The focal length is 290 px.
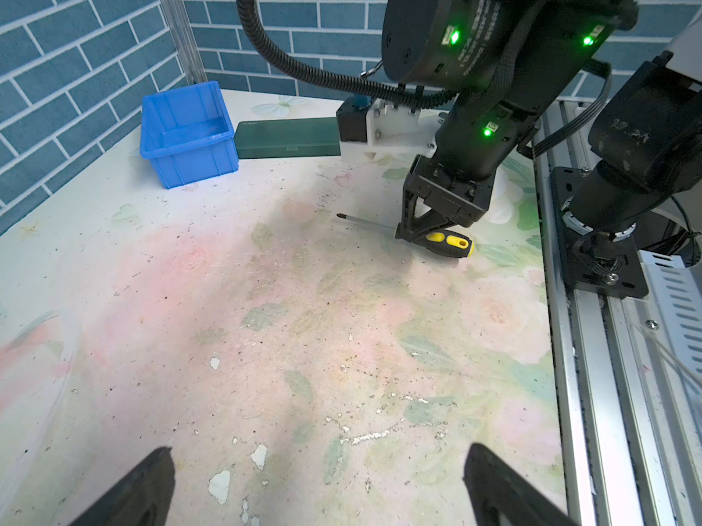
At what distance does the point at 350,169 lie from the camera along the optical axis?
0.458m

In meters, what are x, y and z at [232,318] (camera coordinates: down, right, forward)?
(0.056, -0.127, 0.300)

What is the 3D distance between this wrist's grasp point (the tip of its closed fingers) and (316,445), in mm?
166

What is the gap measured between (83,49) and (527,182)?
745 millimetres

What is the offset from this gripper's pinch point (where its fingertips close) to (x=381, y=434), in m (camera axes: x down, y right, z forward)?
(0.078, 0.034, 0.148)

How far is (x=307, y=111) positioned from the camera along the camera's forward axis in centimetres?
56.0

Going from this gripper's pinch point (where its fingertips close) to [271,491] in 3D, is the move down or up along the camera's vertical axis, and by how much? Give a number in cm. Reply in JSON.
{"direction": "down", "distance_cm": 11.0}

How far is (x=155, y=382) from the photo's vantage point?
25.8 centimetres

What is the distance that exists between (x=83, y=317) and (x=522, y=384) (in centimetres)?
45.2

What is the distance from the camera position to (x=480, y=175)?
10.15 inches

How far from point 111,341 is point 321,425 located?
23.5cm

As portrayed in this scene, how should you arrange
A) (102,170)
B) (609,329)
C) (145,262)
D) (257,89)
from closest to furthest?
(609,329)
(145,262)
(102,170)
(257,89)

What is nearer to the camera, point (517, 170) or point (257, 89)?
point (517, 170)

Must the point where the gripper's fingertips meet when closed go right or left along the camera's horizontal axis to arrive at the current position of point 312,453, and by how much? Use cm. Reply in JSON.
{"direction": "left", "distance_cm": 2.2}

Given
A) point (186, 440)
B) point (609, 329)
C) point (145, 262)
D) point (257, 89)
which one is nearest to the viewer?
point (186, 440)

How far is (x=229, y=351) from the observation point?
0.279 meters

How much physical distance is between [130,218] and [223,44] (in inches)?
18.55

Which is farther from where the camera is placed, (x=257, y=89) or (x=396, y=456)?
(x=257, y=89)

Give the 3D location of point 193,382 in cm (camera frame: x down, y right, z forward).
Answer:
(10.6, -14.9, 26.0)

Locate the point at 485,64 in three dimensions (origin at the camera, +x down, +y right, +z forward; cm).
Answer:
(-10.6, 7.6, 18.1)

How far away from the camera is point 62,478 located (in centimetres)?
21.1

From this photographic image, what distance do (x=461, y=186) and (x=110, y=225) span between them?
446 millimetres

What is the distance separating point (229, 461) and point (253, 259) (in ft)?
0.655

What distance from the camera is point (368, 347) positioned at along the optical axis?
11.25 inches

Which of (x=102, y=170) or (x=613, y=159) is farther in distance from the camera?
(x=102, y=170)

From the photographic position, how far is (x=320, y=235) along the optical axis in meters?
0.375

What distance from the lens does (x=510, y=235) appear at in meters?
0.380
